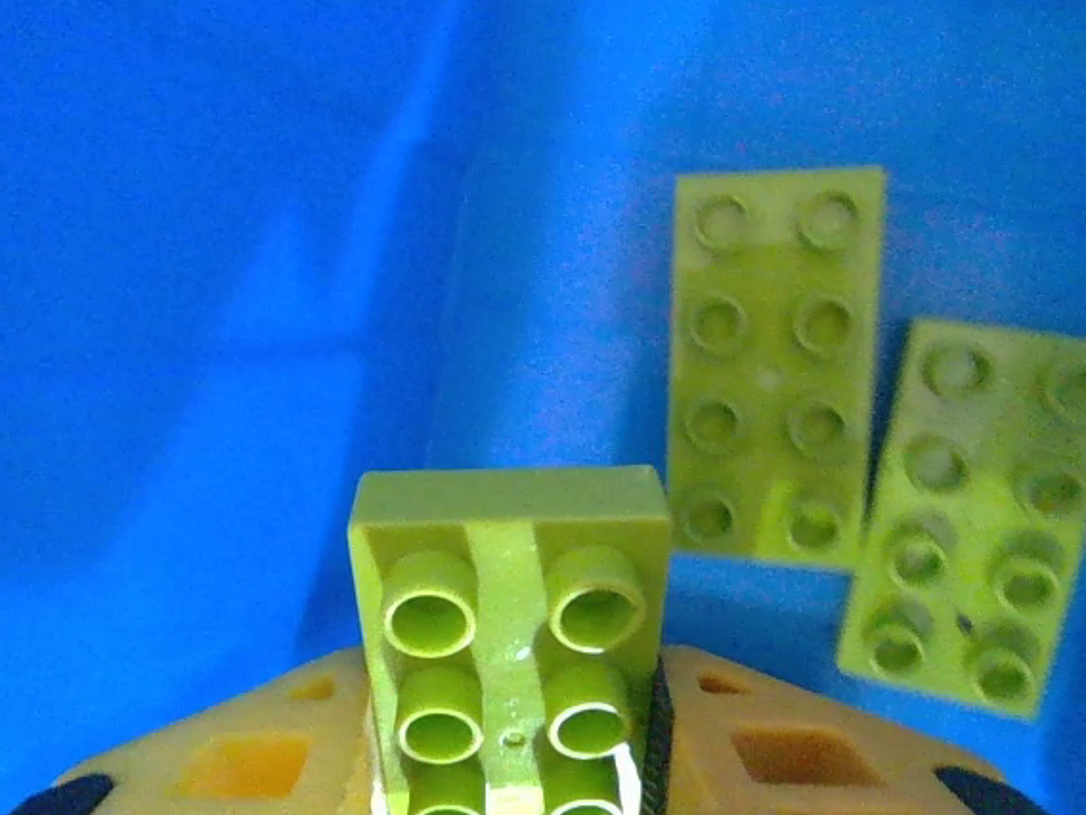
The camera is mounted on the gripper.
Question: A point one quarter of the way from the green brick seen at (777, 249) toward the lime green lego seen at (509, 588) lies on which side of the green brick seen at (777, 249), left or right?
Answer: Left

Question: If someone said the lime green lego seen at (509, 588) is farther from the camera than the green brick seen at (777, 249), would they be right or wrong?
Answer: Wrong

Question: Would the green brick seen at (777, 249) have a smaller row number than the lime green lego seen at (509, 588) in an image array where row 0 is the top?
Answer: Yes

